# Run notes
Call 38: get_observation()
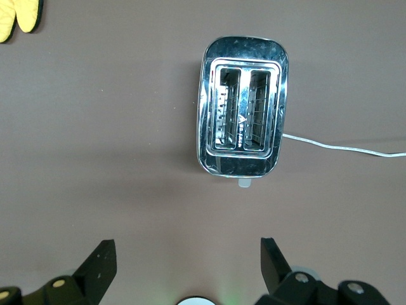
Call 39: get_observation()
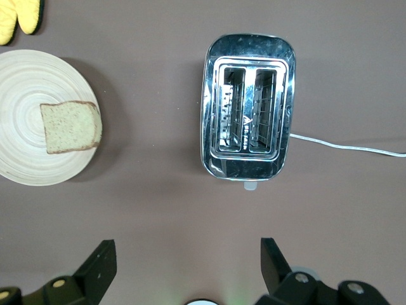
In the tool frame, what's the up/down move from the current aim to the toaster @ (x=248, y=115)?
94 mm up

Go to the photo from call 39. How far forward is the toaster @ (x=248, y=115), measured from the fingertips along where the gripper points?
263 mm

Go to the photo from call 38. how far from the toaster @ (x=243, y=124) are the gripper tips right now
303 mm

